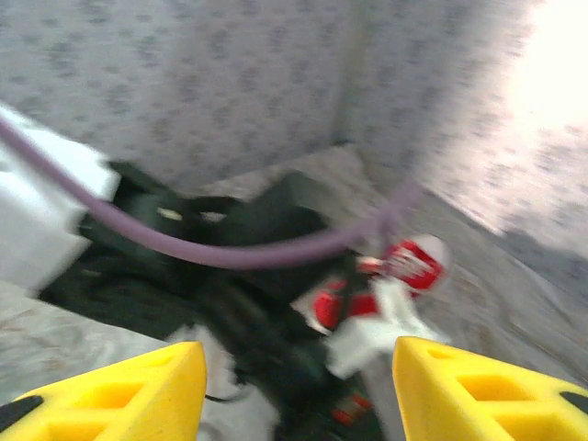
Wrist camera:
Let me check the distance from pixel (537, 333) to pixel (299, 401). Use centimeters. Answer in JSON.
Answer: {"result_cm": 41.7}
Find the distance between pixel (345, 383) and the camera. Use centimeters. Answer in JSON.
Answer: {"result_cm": 23.0}
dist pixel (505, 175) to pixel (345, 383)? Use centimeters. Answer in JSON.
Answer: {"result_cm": 51.0}
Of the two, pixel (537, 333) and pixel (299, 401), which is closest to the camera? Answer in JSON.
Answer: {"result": "pixel (299, 401)"}
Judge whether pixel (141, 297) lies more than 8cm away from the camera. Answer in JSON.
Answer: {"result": true}
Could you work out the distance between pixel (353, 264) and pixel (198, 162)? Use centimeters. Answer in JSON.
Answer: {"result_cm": 56.9}
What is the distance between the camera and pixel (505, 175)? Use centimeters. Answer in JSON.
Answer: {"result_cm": 58.9}
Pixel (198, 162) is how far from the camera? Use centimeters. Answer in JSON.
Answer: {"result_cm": 70.6}
